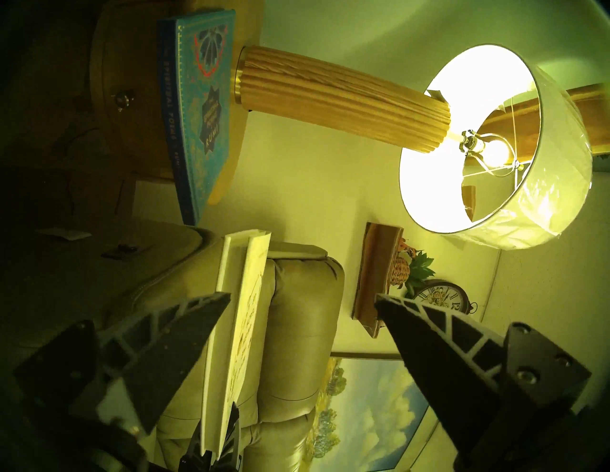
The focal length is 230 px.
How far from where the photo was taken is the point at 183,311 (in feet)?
0.270

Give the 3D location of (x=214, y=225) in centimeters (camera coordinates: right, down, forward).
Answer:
(-47.1, -4.9, 121.4)

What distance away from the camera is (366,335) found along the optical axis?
1.452 m

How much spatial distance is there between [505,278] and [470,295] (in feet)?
0.989

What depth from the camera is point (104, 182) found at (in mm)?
870

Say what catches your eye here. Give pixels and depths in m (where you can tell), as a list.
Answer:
- blue book (202, 105): 0.210 m
- white book (244, 330)
- lamp (343, 102): 0.404 m

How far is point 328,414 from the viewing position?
144.2 centimetres

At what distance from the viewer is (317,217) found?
130.5cm

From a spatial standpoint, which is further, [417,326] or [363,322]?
[363,322]

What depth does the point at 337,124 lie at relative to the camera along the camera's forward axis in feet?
1.453

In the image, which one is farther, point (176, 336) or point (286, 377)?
point (286, 377)

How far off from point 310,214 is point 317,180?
0.640 ft

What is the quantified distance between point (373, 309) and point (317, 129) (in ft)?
3.406

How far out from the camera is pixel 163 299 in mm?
266

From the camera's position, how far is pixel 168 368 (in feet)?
0.229

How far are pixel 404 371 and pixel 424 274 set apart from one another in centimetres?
75.2

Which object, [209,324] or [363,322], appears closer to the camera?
[209,324]

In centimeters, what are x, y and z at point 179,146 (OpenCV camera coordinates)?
(-10.7, -7.6, 18.9)
